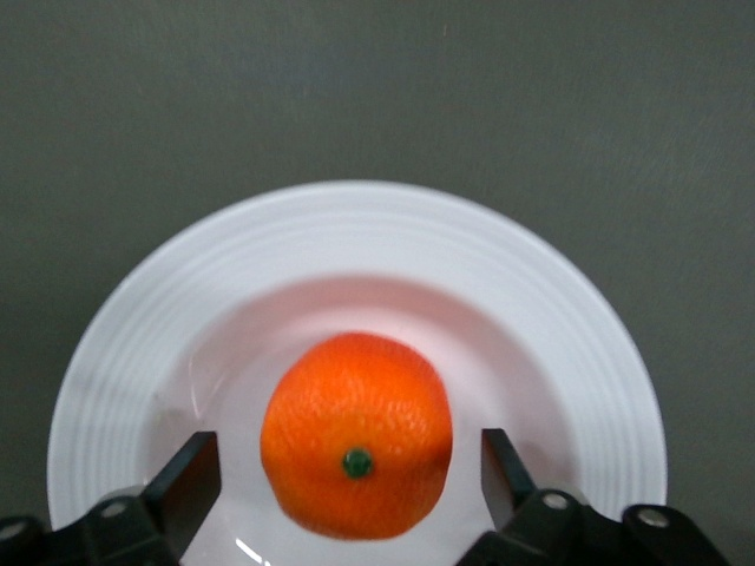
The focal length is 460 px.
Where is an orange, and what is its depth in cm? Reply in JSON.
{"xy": [358, 436], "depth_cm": 13.3}
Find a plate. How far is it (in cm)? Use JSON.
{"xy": [186, 350], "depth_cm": 16.6}
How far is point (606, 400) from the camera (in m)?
0.173
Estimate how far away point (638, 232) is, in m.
0.191
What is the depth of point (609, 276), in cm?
19.3
